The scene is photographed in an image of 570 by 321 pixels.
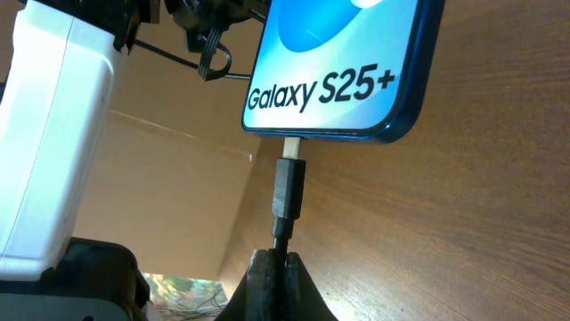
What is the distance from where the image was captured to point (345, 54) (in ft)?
0.26

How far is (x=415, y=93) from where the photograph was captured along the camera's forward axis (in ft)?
0.22

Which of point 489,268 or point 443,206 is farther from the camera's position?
point 443,206

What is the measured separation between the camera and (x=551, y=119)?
10.43 inches

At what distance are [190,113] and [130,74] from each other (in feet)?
0.57

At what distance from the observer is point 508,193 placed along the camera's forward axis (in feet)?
0.91

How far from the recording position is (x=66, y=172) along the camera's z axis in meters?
0.20

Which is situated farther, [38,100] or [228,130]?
[228,130]

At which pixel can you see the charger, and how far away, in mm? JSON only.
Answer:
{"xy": [289, 189], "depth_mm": 87}

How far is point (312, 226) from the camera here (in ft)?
1.76

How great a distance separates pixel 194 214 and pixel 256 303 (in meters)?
0.83

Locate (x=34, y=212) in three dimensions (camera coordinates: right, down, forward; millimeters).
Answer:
(-170, 36, 197)

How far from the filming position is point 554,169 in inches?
9.93

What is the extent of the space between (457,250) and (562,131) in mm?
145

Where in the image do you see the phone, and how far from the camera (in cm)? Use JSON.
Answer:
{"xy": [343, 53], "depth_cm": 8.0}

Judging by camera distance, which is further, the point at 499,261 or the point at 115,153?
the point at 115,153

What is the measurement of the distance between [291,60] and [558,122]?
0.30 meters

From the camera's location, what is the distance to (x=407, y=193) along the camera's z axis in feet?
1.23

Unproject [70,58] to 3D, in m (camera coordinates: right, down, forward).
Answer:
(-0.139, -0.066, 0.188)
